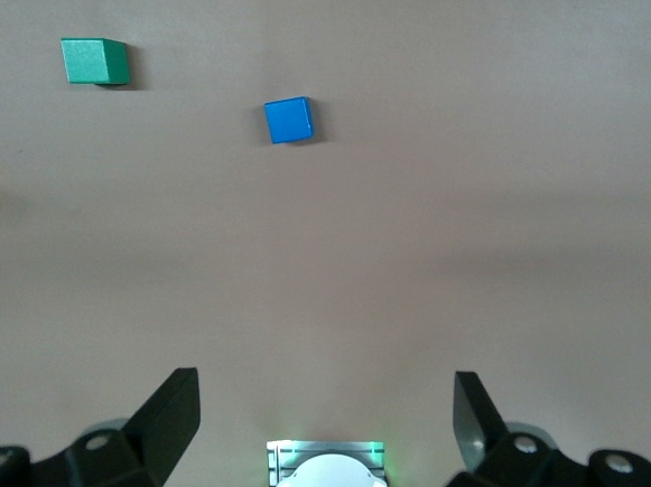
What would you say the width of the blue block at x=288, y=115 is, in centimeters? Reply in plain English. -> About 5.2 centimetres, judging by the image.
